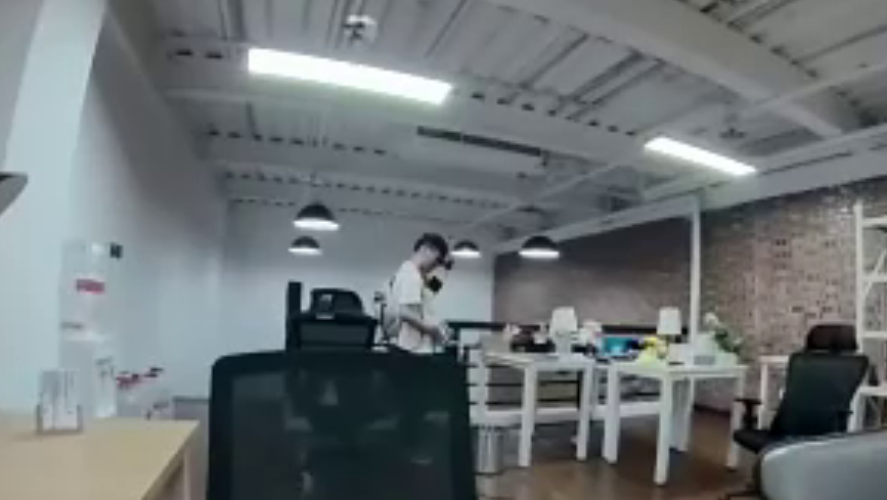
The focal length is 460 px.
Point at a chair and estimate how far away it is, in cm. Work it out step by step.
Pixel: (339, 458)
Endpoints: (209, 469), (468, 439)
Span in pixels = sqrt((468 - 209)**2 + (469 - 439)**2) = 261 px
True span ~ 47.5 cm
Distance = focal length * true span / span in pixels = 460 * 47.5 / 261 = 83.7 cm
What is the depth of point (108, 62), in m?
2.316
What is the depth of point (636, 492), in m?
2.786
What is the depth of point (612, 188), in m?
5.589
